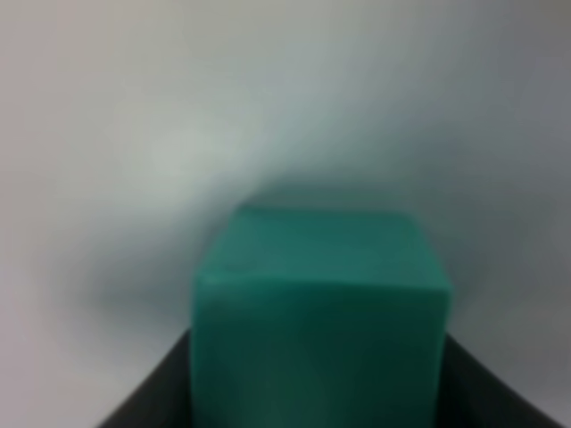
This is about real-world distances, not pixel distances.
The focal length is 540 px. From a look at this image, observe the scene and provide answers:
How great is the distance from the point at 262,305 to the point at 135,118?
0.050 m

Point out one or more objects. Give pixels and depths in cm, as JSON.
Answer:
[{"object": "green cube", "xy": [321, 312], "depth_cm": 9.0}]

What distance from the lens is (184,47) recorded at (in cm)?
10.9

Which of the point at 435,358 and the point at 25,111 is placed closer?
the point at 435,358

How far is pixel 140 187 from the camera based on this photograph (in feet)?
0.383

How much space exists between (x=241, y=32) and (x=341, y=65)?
2.1cm

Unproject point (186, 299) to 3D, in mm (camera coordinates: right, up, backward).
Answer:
(-23, -19, -123)

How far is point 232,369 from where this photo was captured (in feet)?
0.305

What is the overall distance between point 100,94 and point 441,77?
0.226 feet

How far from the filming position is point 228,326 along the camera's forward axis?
9.1cm

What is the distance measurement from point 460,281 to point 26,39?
0.104m

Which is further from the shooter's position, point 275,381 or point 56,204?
point 56,204

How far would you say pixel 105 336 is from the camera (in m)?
0.126

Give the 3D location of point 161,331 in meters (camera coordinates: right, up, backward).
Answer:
(-0.029, -0.027, -0.125)

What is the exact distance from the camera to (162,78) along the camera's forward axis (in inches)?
4.36

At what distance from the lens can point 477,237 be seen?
4.64 inches

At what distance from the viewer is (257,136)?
0.113 metres
